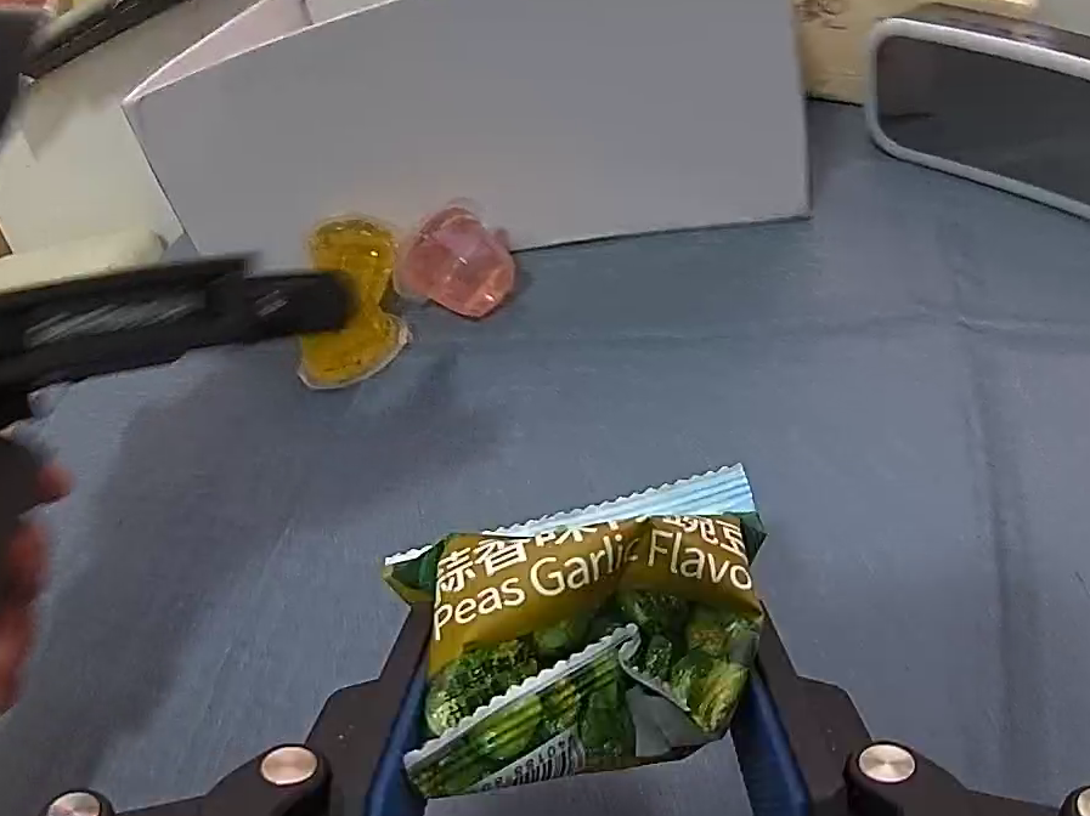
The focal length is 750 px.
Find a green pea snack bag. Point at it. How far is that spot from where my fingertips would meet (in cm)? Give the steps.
Where the fingertips would meet: pixel (587, 635), depth ≈ 12.9 cm
Green pea snack bag: pixel (597, 640), depth ≈ 10.1 cm
Forward = object depth − fingertip depth = 10.1 − 12.9 = -2.8 cm
Right of the fingertips ≈ 0.1 cm
Down from the fingertips ≈ -0.7 cm
Total distance = √(forward² + right² + down²) = √((-2.8)² + 0.1² + (-0.7)²) = 2.9 cm
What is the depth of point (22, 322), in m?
0.122
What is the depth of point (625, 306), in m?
0.271
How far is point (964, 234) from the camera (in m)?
0.261
